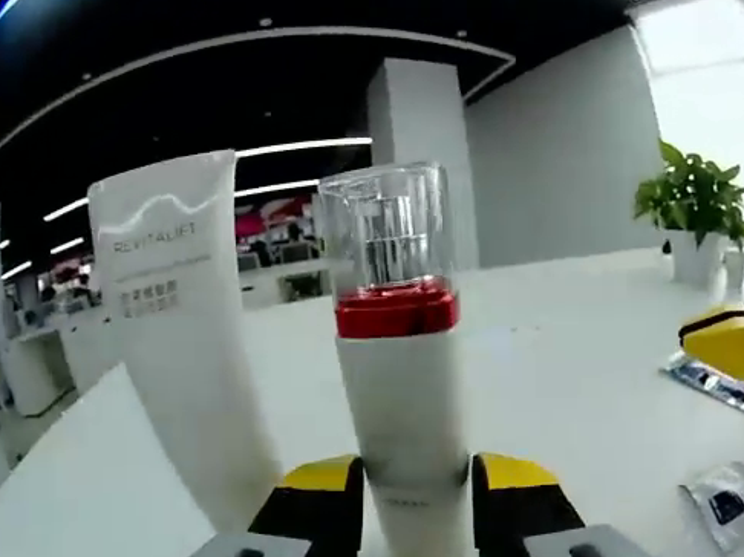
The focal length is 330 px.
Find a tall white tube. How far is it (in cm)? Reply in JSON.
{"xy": [159, 216], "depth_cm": 8.0}
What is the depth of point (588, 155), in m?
2.258
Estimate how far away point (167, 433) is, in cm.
8.8
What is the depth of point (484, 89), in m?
3.151
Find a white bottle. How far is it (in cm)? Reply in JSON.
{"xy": [388, 231], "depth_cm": 8.3}
